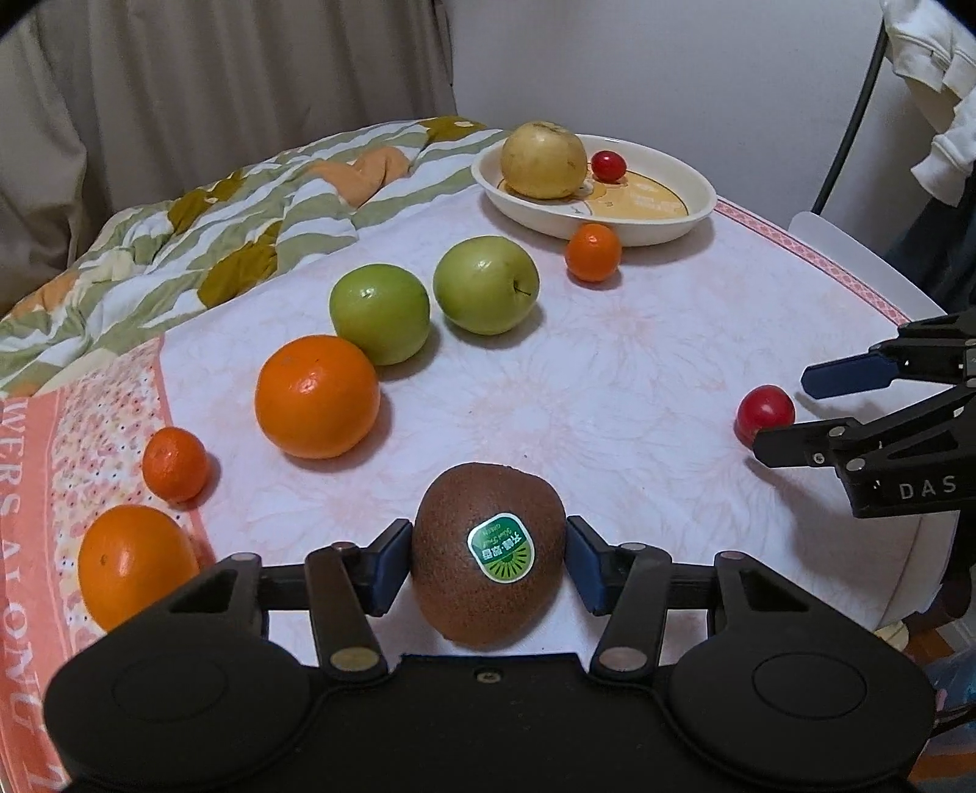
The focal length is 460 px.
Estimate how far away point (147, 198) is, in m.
0.898
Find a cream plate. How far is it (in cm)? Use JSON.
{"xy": [557, 218], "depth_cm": 27.2}
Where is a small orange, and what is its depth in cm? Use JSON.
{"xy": [316, 394], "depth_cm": 17.7}
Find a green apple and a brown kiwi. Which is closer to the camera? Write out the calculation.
Green apple: at (486, 282), depth ≈ 21.4 cm
Brown kiwi: at (462, 598), depth ≈ 12.8 cm
Compare the depths: 12.8 < 21.4
Closer to the camera: brown kiwi
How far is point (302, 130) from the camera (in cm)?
110.1
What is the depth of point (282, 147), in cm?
108.7
